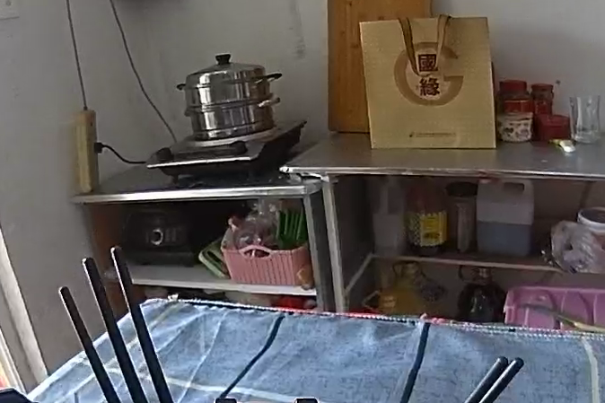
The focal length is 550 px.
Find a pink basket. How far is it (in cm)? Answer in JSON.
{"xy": [251, 265], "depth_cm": 137.3}
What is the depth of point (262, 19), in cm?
156.0
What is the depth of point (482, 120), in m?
1.18
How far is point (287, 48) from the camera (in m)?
1.57
